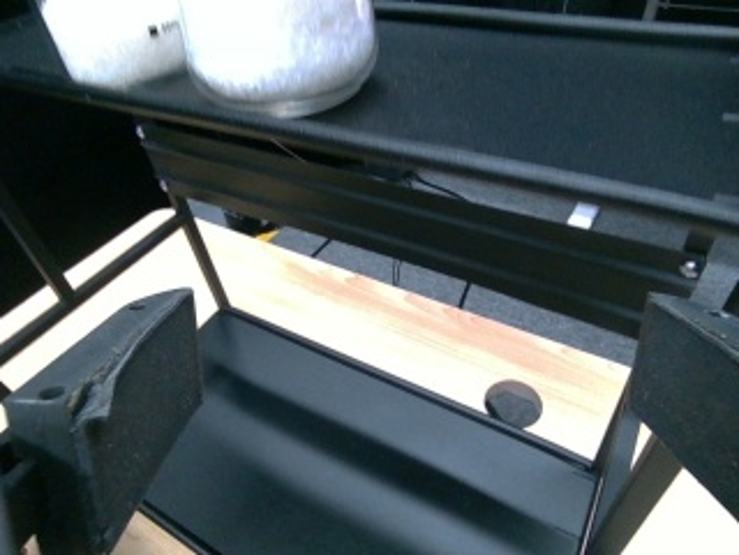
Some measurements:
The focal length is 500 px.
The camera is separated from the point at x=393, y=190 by 27.9 cm.
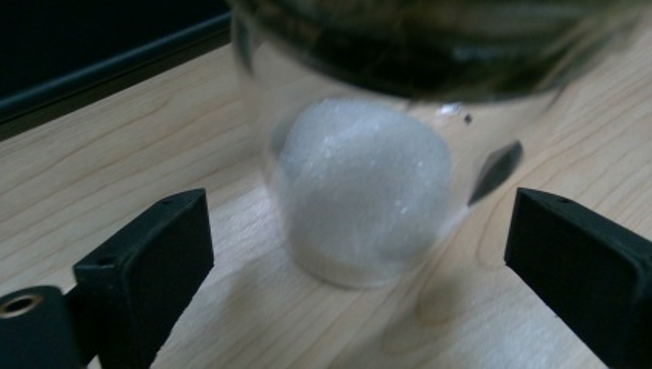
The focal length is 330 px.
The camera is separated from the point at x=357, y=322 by 13.2 cm.
